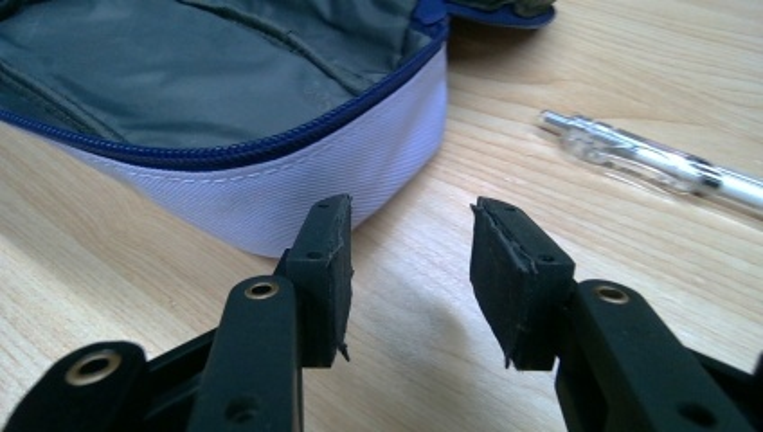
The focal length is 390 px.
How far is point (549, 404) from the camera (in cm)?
10.8
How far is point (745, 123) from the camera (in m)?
0.166
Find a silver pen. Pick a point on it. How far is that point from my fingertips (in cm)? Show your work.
Where the fingertips would meet: pixel (411, 238), depth ≈ 11.2 cm
Silver pen: pixel (605, 146), depth ≈ 14.8 cm
Forward = object depth − fingertip depth = 14.8 − 11.2 = 3.6 cm
Right of the fingertips ≈ 7.7 cm
Down from the fingertips ≈ -3.3 cm
Total distance = √(forward² + right² + down²) = √(3.6² + 7.7² + (-3.3)²) = 9.1 cm
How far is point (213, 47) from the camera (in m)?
0.185
